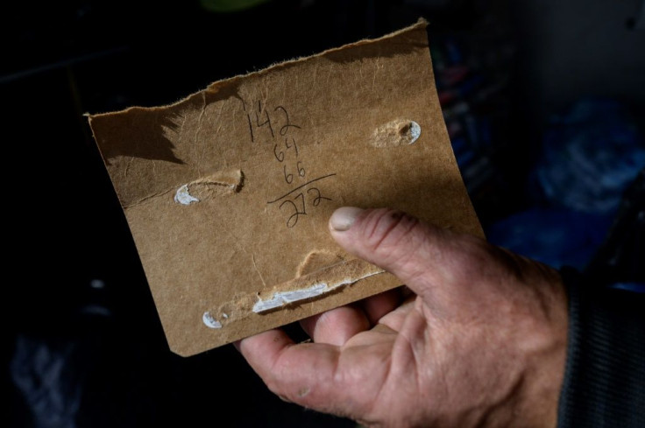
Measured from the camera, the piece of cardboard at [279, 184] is 29 centimetres away.
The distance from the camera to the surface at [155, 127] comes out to 28 centimetres.
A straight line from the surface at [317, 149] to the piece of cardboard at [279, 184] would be 2 centimetres long.
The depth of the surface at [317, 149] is 29 centimetres.
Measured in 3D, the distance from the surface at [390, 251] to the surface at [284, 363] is 7 centimetres.
